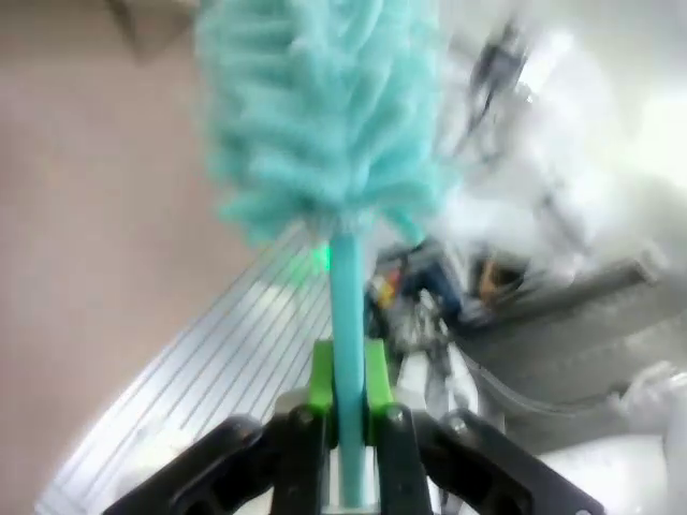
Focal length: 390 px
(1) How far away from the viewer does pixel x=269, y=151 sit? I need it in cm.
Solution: 9.4 centimeters
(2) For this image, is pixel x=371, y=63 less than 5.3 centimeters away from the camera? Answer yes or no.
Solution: no
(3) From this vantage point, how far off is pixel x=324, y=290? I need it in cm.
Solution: 99.9 centimeters
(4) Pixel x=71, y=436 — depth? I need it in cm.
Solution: 26.5 centimeters
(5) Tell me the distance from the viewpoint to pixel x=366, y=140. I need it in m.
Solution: 0.096 meters
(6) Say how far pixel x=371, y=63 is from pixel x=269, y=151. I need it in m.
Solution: 0.035 meters
